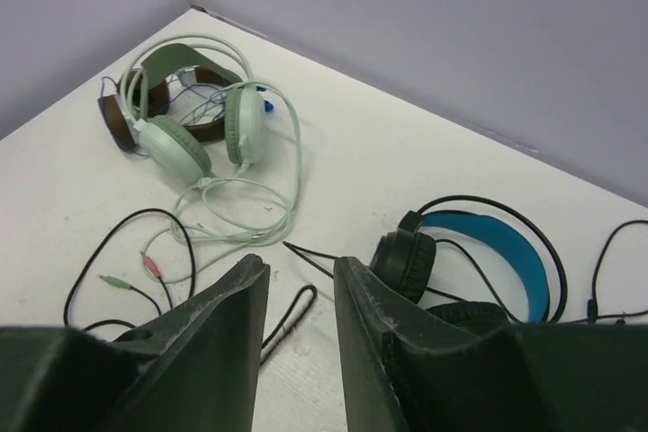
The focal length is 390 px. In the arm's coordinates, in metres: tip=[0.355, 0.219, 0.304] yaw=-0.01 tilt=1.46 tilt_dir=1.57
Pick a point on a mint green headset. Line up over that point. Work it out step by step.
Mint green headset: pixel (174, 148)
Where the gripper would land: (324, 395)
Offset right in the image ≈ -0.176 m
Offset up in the image ≈ 0.266 m
Image right, in the arm's axes = (cos(yaw), sin(yaw)) = (cos(-0.01), sin(-0.01)) = (1.000, -0.010)
Image up, in the arm's axes = (-sin(yaw), cos(yaw)) = (0.010, 1.000)
Move = offset right * image right + offset up * image up = -0.176 * (1.000, -0.010) + 0.266 * (0.010, 1.000) = (-0.173, 0.268) m
New position = tip + move = (0.355, 0.219) + (-0.173, 0.268) = (0.182, 0.487) m
Distance to move = sqrt((-0.173)^2 + 0.268^2) = 0.319 m
Already lined up (within 0.02 m)? 0.319 >= 0.02, so no
